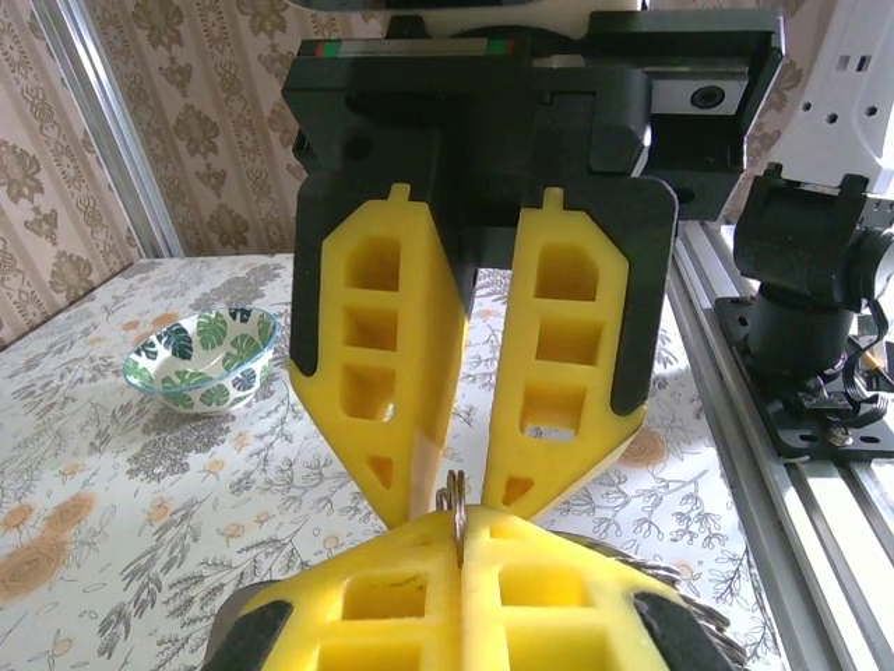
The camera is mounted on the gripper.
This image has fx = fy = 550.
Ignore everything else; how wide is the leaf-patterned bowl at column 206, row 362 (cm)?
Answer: approximately 11.9 centimetres
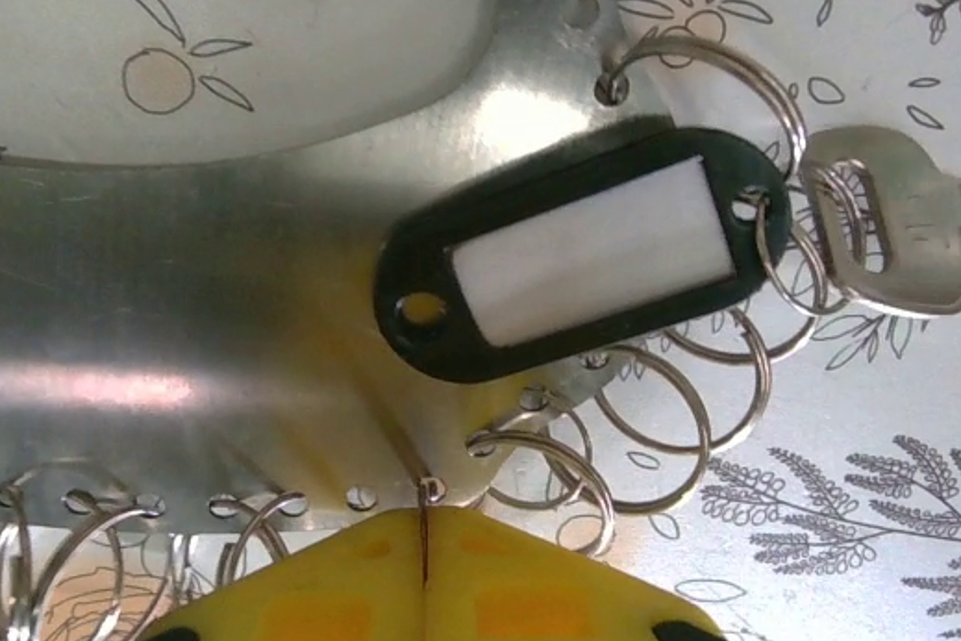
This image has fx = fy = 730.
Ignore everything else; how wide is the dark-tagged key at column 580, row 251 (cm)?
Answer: approximately 2.4 centimetres
